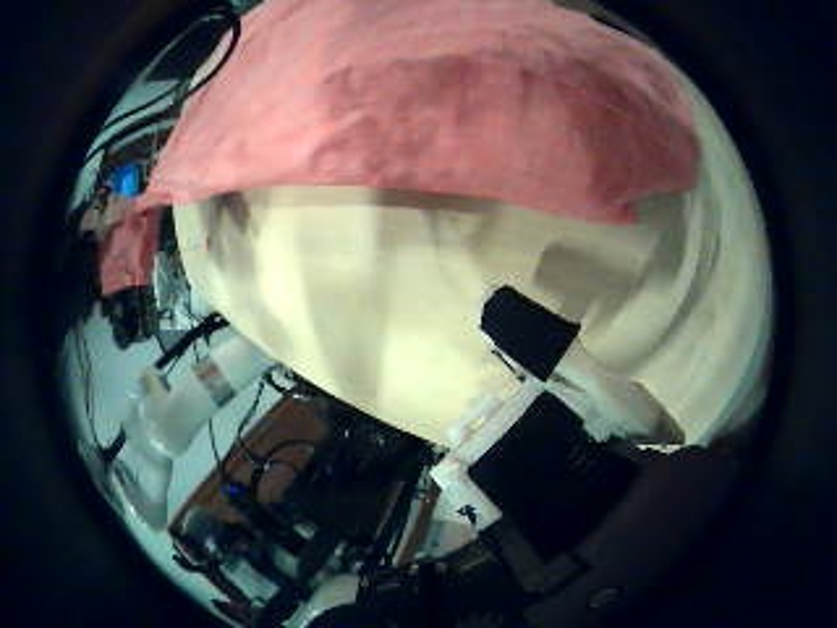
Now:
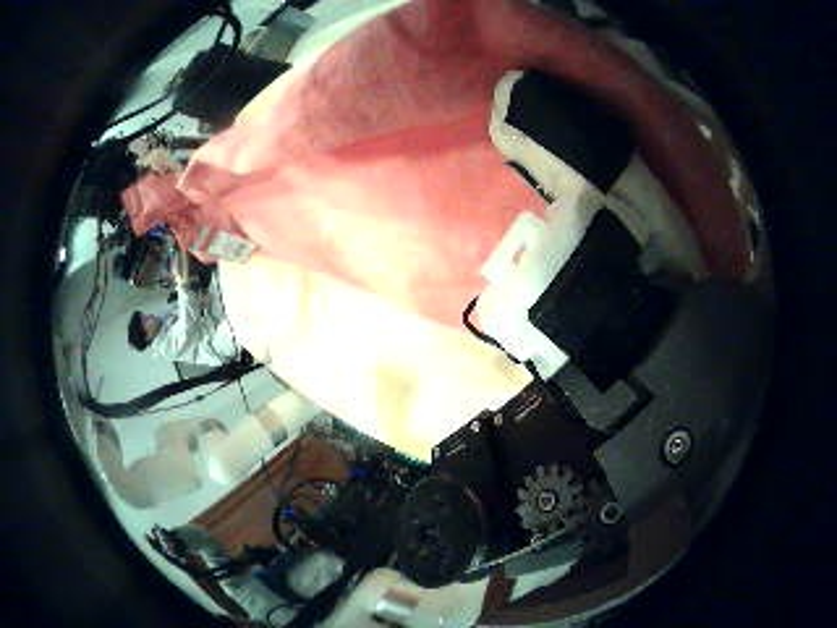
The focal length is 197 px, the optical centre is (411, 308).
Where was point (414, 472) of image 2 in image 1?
[393, 436]
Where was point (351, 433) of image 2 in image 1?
[315, 386]
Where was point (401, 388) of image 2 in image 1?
[342, 303]
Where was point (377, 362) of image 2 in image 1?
[303, 259]
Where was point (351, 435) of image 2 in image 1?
[316, 390]
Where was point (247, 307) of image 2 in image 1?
[192, 242]
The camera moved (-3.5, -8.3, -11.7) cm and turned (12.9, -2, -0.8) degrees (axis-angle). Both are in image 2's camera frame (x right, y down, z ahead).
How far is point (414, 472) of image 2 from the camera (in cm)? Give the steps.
In image 1: (393, 436)
Lens distortion: too large to triangulate
Depth by eye ≈ 39.1 cm
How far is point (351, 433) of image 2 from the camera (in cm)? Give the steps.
In image 1: (315, 386)
Lens distortion: too large to triangulate
Depth by eye ≈ 44.9 cm
